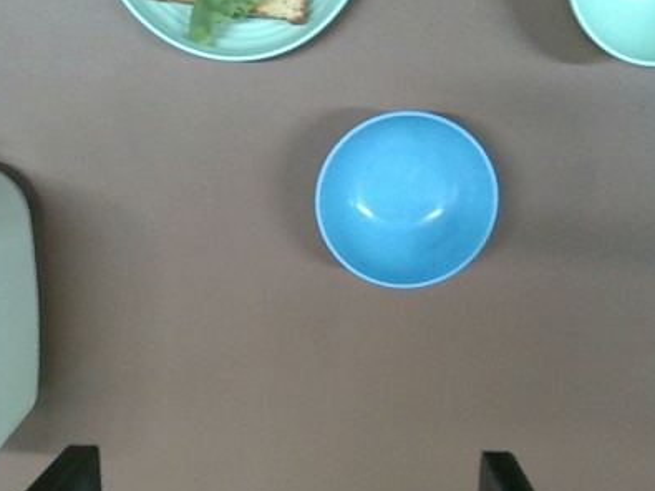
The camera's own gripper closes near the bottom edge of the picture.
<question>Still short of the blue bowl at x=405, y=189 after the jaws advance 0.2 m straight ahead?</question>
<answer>yep</answer>
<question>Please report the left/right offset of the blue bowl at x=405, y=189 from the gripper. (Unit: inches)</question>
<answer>2.7 in right.</answer>
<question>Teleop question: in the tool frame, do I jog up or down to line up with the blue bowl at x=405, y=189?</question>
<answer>Up.</answer>
